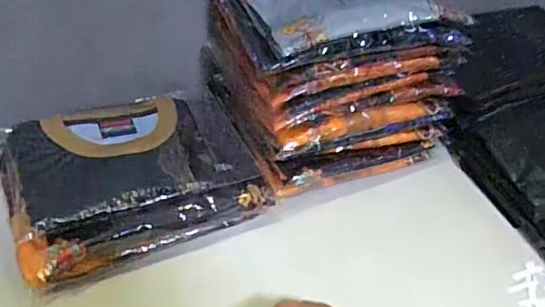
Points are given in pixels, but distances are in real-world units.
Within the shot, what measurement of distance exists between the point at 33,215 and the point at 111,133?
0.421 feet

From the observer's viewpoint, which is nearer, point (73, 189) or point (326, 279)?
point (73, 189)

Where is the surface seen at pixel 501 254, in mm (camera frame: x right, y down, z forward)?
(258, 114, 571)

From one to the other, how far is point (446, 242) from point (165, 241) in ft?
1.048

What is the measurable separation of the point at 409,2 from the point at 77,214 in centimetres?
39.8

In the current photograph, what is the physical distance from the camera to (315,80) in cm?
54.0

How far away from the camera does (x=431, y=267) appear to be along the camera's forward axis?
59.2 centimetres

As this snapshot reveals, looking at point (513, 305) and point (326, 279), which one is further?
point (326, 279)

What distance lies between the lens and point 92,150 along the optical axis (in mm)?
583

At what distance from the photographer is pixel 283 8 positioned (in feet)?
1.802

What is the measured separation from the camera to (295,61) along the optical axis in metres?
0.511

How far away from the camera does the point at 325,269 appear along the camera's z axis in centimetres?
63.1

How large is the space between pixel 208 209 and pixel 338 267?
17.8 cm

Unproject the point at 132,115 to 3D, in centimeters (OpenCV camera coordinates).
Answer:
(-17.3, -4.7, 65.1)

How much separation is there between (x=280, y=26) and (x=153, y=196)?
221mm

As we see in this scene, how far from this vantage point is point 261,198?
58.5cm

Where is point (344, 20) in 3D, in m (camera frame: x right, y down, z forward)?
(0.072, -0.133, 0.512)

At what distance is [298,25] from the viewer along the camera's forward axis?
1.705ft

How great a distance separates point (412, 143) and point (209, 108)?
0.874ft

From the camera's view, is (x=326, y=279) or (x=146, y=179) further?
(x=326, y=279)

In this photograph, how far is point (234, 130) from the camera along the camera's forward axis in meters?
0.641
